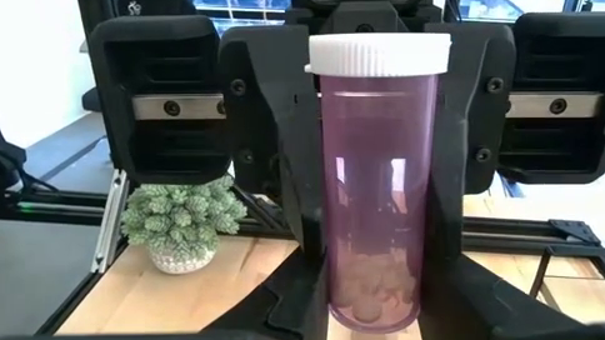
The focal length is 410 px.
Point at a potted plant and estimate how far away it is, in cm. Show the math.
Location: (176, 215)
Endpoints: (124, 233), (236, 221)
Span in pixels = √((236 - 124)² + (233 - 221)²) = 113 px
Actual span ≈ 14.1 cm
Distance = focal length · actual span / span in pixels = 410 · 14.1 / 113 = 51.2 cm
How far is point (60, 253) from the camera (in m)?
1.879
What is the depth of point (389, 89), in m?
0.078
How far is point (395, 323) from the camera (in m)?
0.093
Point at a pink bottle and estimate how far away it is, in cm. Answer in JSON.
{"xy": [379, 70], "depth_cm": 7.6}
